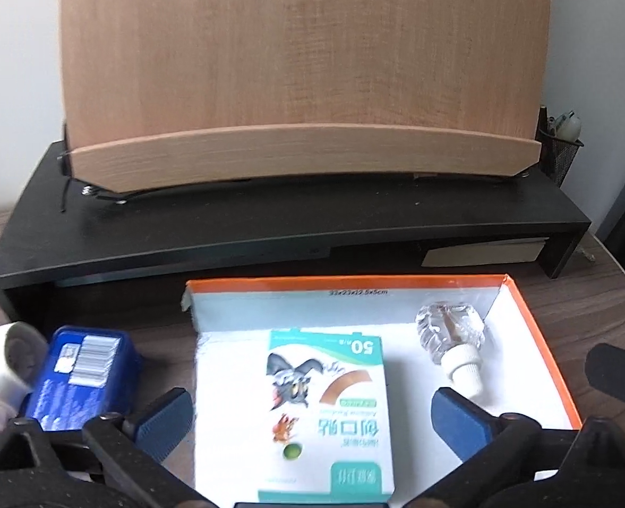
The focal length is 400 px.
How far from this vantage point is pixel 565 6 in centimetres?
36.5

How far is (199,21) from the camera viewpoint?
0.731ft

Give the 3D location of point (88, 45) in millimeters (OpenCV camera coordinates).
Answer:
(-148, -145, 207)

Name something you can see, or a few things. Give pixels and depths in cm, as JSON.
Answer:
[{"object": "white tape roll", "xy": [5, 364], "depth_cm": 18.0}, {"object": "white cap", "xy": [466, 371], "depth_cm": 23.6}, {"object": "green-and-white bandage carton", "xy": [330, 412], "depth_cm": 20.0}, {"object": "black monitor riser", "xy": [262, 236], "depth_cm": 24.1}, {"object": "blue packet", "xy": [79, 378], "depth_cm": 19.9}, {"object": "tilted wooden board", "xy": [305, 72], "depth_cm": 25.8}]

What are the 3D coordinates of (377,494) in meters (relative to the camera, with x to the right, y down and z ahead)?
(0.033, 0.118, 0.168)

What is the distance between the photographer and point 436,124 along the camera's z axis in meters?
0.298

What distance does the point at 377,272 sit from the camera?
0.328 m

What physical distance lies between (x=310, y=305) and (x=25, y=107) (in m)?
0.361

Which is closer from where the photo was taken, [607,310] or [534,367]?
[534,367]

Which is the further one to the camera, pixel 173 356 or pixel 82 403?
pixel 173 356

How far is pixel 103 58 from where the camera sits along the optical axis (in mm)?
215

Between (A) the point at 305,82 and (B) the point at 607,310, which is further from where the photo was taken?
(B) the point at 607,310

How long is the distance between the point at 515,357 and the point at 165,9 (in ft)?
1.127

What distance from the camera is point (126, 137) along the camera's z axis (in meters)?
0.244

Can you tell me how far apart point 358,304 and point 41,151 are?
37.2 centimetres

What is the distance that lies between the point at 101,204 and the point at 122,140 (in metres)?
0.048

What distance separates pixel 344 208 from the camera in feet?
0.880

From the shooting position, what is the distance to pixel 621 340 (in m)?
0.303
